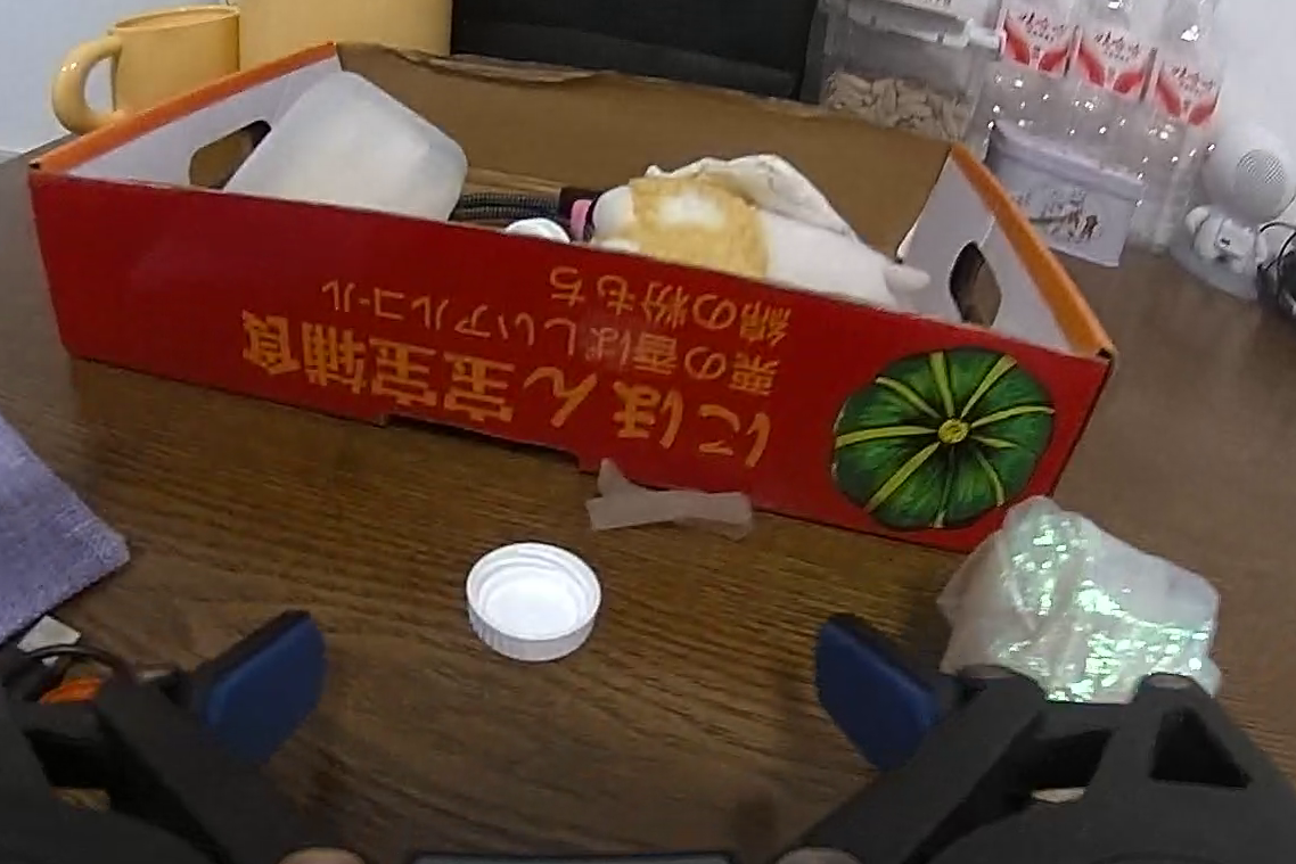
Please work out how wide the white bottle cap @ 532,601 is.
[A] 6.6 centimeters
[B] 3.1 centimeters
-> [B] 3.1 centimeters
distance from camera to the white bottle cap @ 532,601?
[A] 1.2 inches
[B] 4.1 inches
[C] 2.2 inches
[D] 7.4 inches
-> [D] 7.4 inches
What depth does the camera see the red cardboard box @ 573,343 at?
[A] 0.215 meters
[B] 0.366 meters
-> [A] 0.215 meters
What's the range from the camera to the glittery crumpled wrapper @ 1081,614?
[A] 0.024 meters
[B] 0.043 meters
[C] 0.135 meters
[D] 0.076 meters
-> [C] 0.135 meters
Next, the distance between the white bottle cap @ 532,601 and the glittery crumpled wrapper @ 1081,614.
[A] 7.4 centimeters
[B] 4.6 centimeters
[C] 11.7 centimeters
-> [C] 11.7 centimeters
